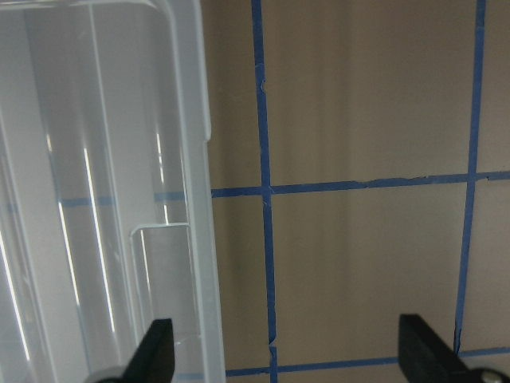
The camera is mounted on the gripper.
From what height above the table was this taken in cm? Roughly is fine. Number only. 41
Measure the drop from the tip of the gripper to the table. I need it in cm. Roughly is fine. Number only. 27
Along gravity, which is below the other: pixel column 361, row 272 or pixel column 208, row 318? pixel column 361, row 272
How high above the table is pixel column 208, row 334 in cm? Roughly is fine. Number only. 20
